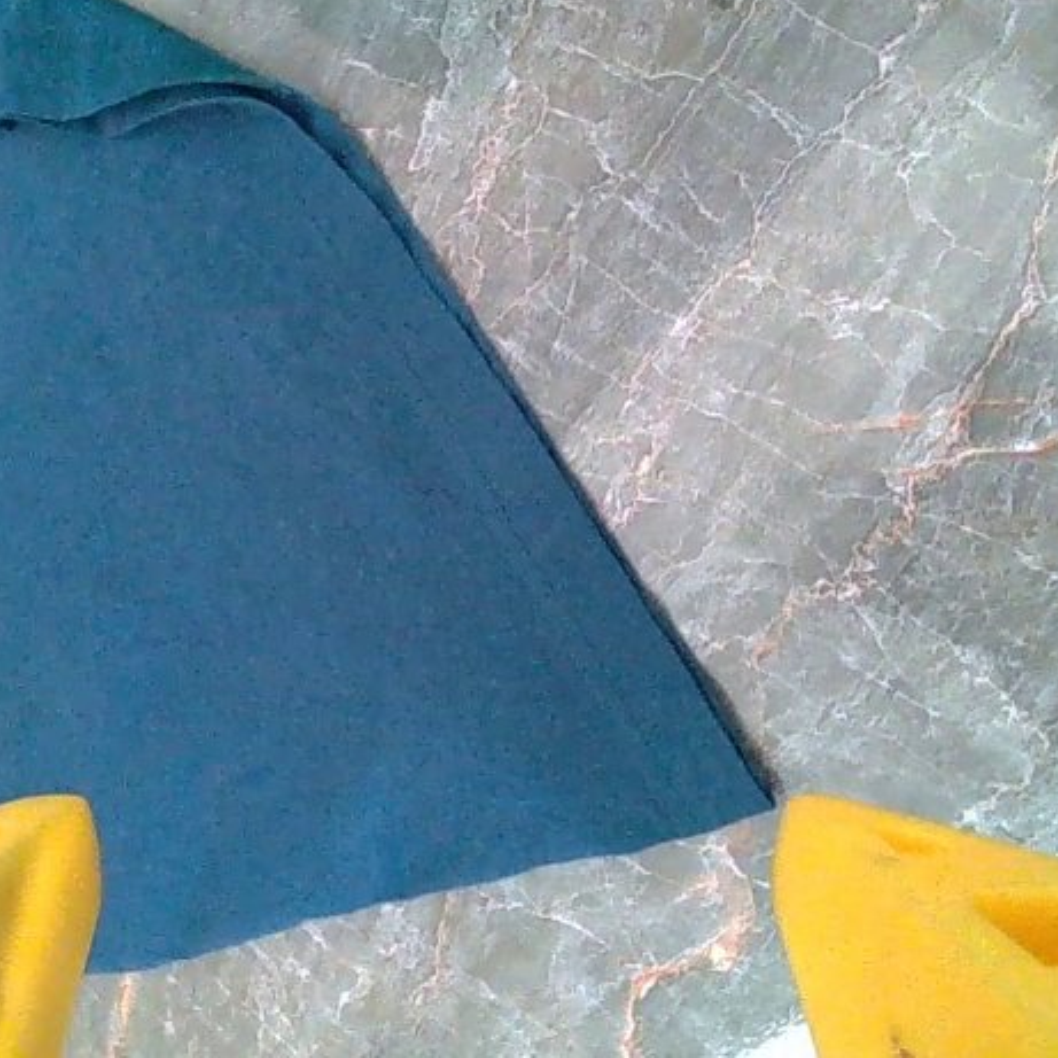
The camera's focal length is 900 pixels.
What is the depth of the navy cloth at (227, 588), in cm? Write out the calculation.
True size ≈ 29.9 cm
Edges: (227, 63), (227, 944)
Size in pixels = 944 - 63 = 881 px
Distance = focal length · true size / size in pixels = 900 · 29.9 / 881 = 30.5 cm
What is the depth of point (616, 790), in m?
0.232
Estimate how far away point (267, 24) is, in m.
0.271
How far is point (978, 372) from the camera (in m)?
0.183
